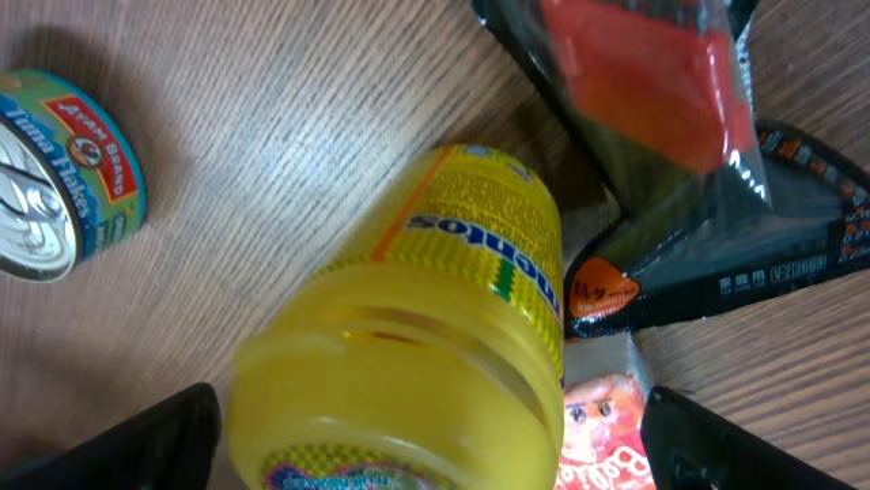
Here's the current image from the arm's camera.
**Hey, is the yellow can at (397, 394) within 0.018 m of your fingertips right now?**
no

